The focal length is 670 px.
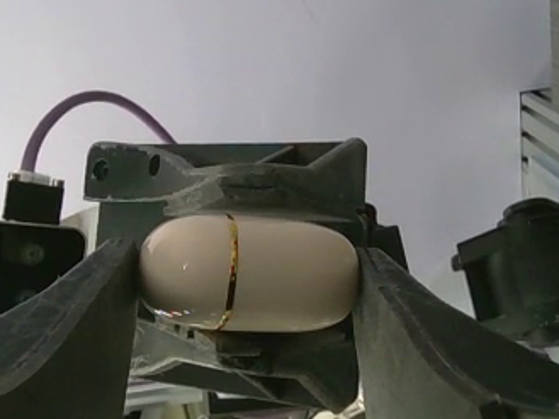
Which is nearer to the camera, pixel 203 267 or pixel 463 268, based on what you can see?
pixel 203 267

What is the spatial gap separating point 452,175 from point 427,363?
68.5 cm

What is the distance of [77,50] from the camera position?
672 millimetres

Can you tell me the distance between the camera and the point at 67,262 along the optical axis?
0.26m

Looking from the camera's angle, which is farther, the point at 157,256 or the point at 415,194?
the point at 415,194

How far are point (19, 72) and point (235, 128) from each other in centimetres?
23.3

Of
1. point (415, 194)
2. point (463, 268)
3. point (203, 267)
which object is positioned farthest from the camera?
point (415, 194)

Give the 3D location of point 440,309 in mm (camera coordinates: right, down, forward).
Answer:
(25, 15, 103)

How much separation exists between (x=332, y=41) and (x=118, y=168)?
49.4cm

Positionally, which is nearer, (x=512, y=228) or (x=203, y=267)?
(x=203, y=267)

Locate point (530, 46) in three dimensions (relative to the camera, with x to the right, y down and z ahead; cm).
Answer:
(26.0, -16.9, 68.7)

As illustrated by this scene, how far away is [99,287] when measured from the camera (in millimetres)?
110

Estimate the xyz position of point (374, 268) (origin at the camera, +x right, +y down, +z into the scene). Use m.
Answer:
(0.018, 0.011, 0.125)

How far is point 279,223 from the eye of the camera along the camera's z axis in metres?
0.13

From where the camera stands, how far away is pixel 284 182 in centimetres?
14.3

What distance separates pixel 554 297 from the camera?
1.317 ft

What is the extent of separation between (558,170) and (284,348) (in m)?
0.57

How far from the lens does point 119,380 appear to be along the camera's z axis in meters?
0.12

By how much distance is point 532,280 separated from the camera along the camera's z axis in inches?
16.10

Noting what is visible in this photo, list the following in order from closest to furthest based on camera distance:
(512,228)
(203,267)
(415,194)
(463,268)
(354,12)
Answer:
(203,267)
(512,228)
(463,268)
(354,12)
(415,194)

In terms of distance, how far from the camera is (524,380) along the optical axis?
74 mm

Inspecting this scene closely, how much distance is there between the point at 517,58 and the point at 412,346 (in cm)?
66.9

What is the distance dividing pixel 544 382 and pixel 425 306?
32 millimetres
